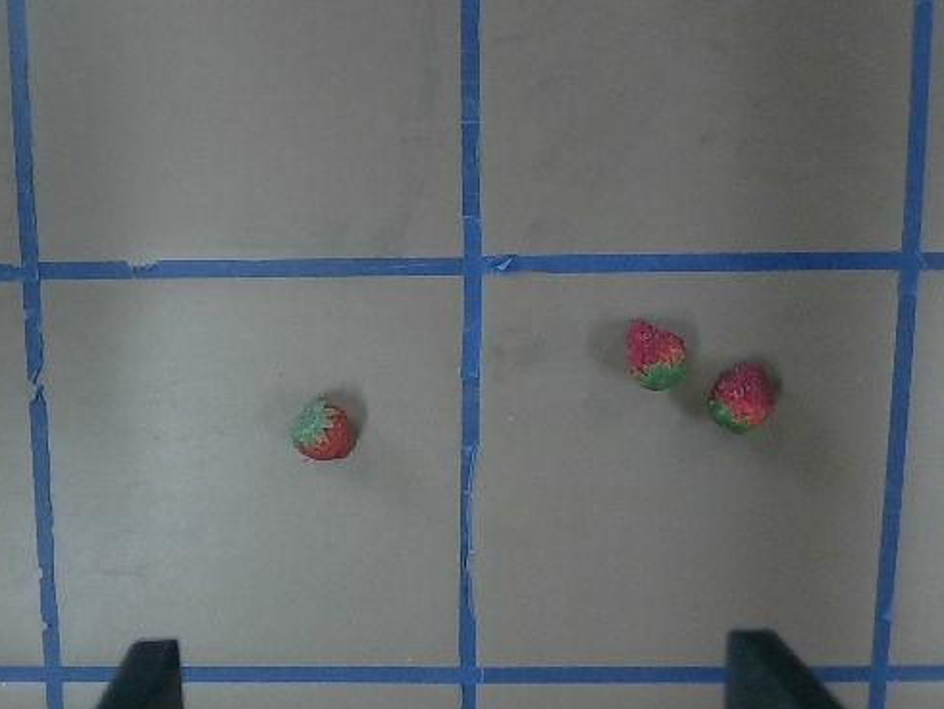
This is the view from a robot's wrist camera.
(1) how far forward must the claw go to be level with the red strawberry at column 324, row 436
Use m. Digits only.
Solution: 0.308
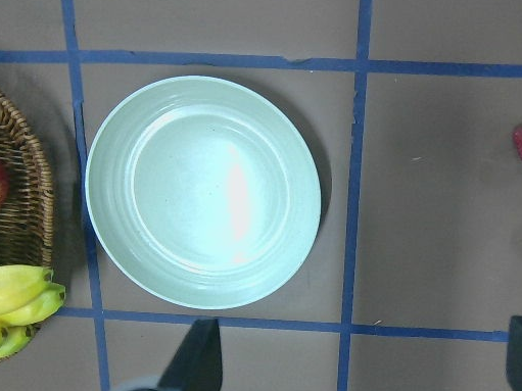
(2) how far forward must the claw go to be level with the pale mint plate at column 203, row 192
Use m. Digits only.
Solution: 0.254
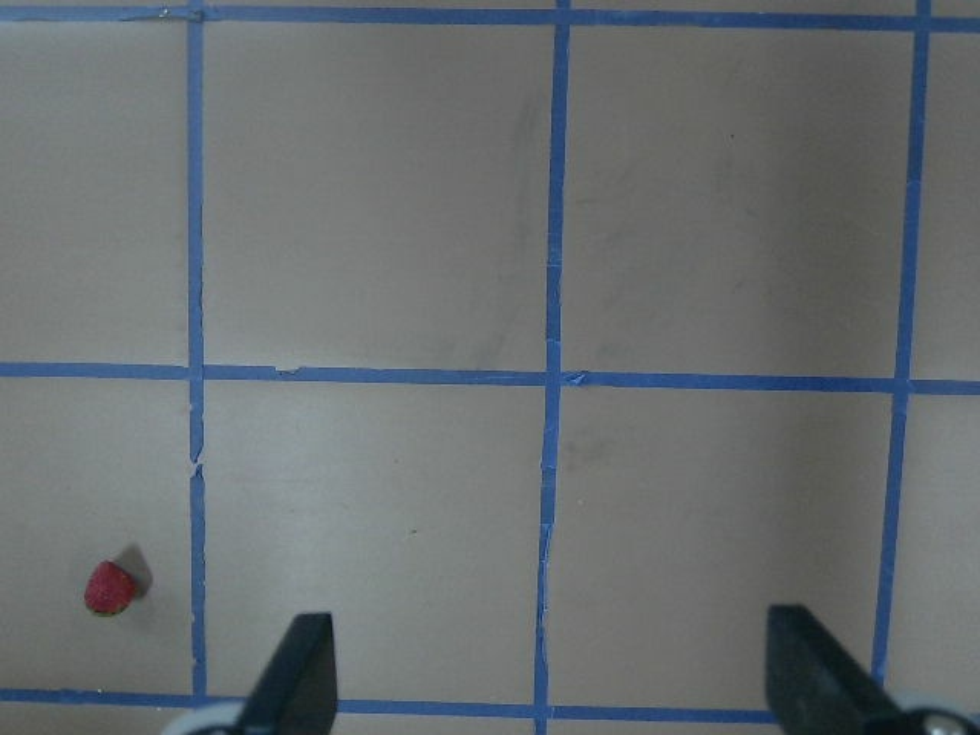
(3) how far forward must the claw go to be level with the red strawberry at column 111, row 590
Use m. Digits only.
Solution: 0.296
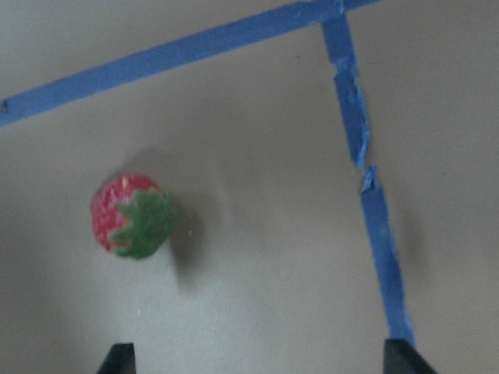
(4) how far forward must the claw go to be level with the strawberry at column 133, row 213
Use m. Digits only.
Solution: 0.019
